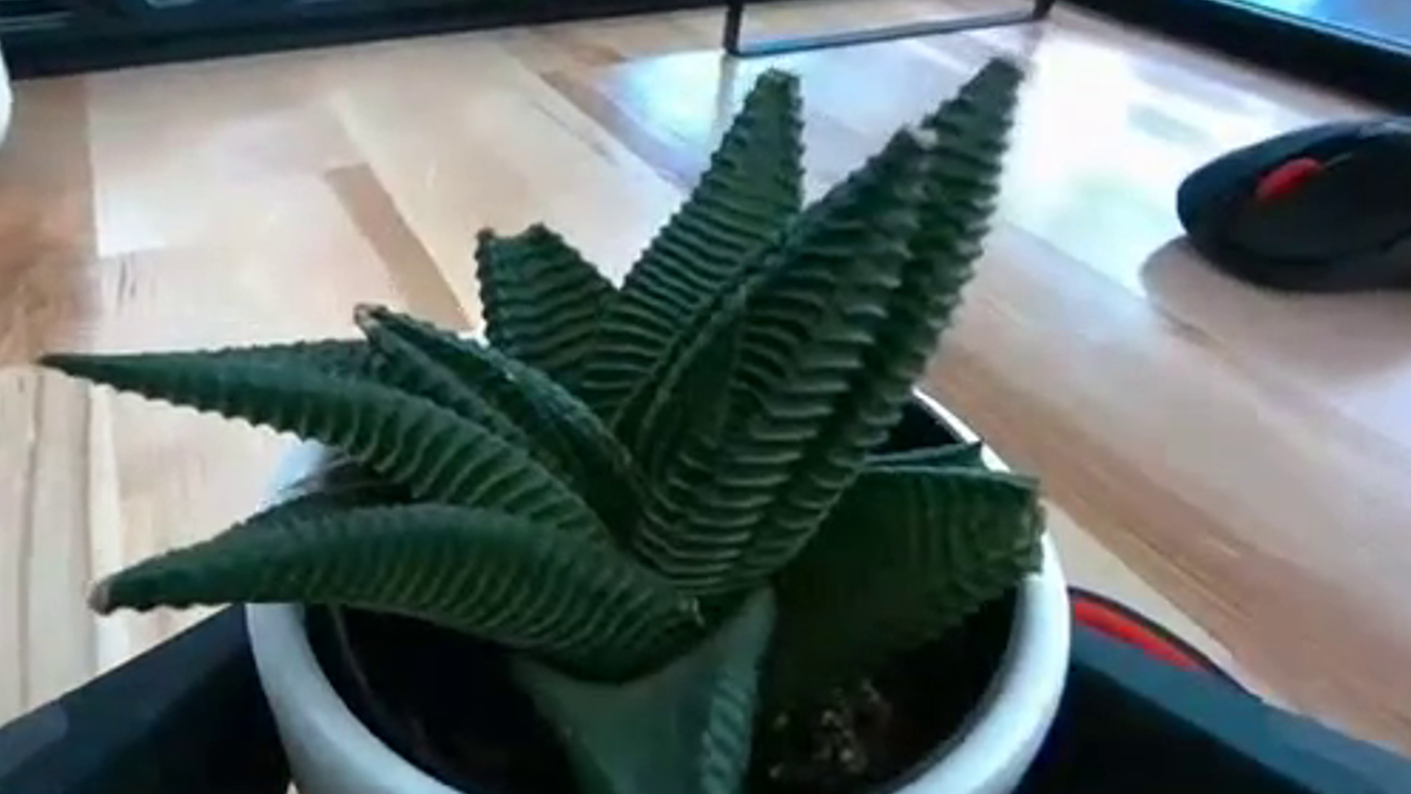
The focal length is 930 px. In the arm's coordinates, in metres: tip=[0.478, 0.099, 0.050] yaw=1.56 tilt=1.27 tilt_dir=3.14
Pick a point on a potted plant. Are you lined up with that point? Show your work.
Potted plant: pixel (667, 630)
Spot straight below the gripper: (659, 635)
Error right in the picture ≈ -0.002 m
Error up in the picture ≈ -0.022 m
Picture right, in the arm's axes = (cos(yaw), sin(yaw)) = (cos(1.56), sin(1.56)) = (0.011, 1.000)
Picture up, in the arm's axes = (-sin(yaw), cos(yaw)) = (-1.000, 0.011)
Move = error right × picture right + error up × picture up = -0.002 × (0.011, 1.000) + (-0.022) × (-1.000, 0.011) = (0.022, -0.002) m
New position = tip + move = (0.478, 0.099) + (0.022, -0.002) = (0.500, 0.097) m
Length of the move = √(0.022² + (-0.002)²) = 0.022 m
Lined up (within 0.02 m)? 0.022 ≥ 0.02, so no
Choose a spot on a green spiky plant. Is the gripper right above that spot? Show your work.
Green spiky plant: pixel (661, 522)
Spot straight below the gripper: (659, 635)
Error right in the picture ≈ -0.002 m
Error up in the picture ≈ -0.017 m, ignoring height (the point only appears above the landing spot because of the viewpoint)
Picture right, in the arm's axes = (cos(yaw), sin(yaw)) = (cos(1.56), sin(1.56)) = (0.011, 1.000)
Picture up, in the arm's axes = (-sin(yaw), cos(yaw)) = (-1.000, 0.011)
Move = error right × picture right + error up × picture up = -0.002 × (0.011, 1.000) + (-0.017) × (-1.000, 0.011) = (0.017, -0.002) m
New position = tip + move = (0.478, 0.099) + (0.017, -0.002) = (0.495, 0.097) m
Length of the move = √(0.017² + (-0.002)²) = 0.017 m
Lined up (within 0.02 m)? 0.017 < 0.02, so yes
